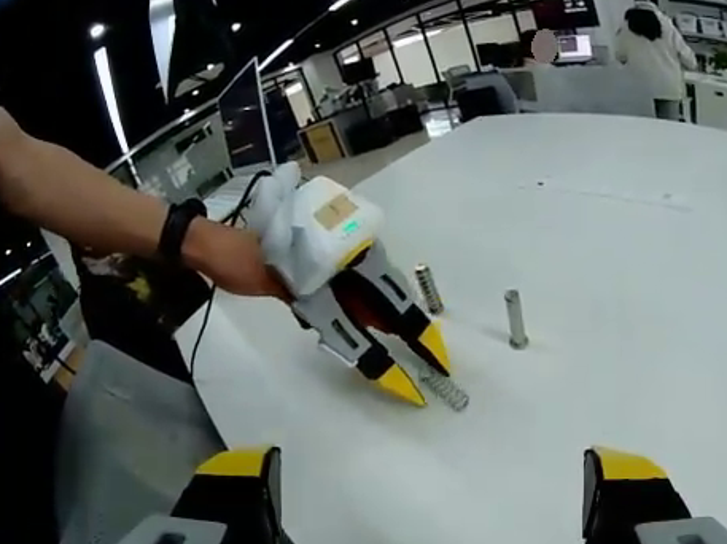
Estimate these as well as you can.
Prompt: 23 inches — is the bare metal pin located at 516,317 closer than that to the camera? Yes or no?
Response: yes

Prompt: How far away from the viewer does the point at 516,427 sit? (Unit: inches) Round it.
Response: roughly 8 inches

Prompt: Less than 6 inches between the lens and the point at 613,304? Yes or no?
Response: no

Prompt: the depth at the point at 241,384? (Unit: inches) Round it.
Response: roughly 15 inches

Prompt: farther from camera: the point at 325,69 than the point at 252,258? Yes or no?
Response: yes

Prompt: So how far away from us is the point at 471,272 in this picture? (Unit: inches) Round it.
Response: roughly 15 inches

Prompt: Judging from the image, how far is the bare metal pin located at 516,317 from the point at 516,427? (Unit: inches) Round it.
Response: roughly 4 inches

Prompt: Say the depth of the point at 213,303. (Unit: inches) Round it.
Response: roughly 25 inches

